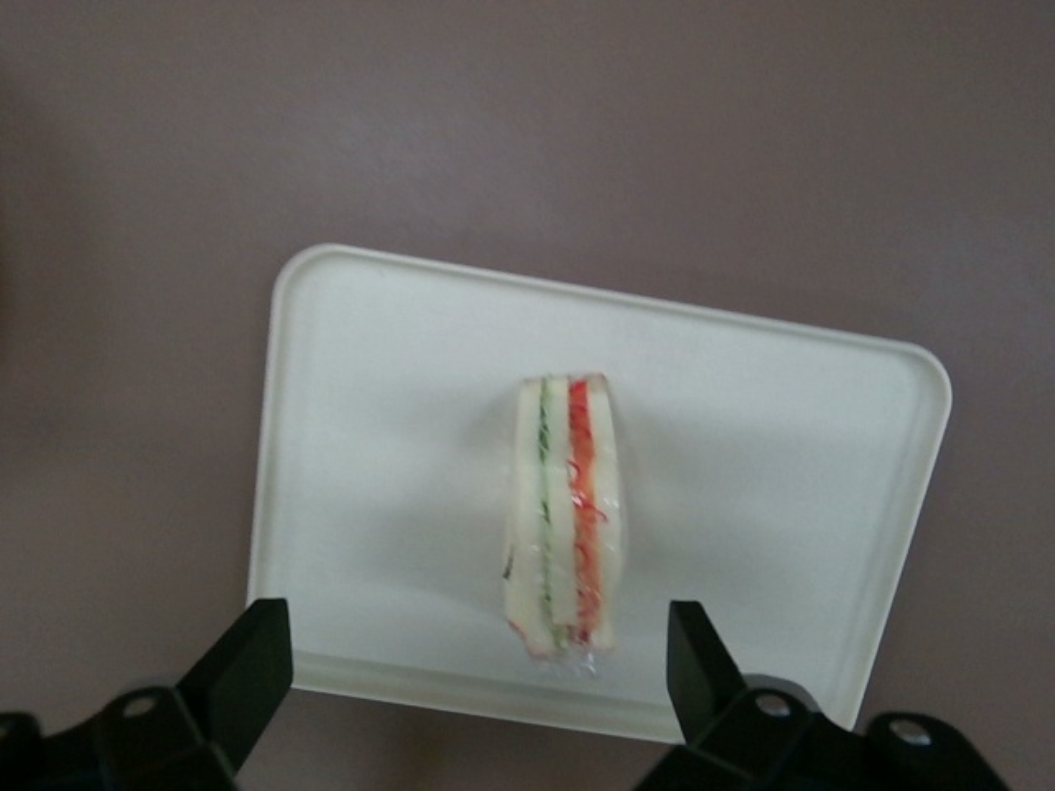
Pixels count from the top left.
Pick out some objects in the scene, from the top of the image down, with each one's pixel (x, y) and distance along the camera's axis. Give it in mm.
white plastic tray: [777, 473], 373 mm
wrapped sandwich: [566, 542], 311 mm

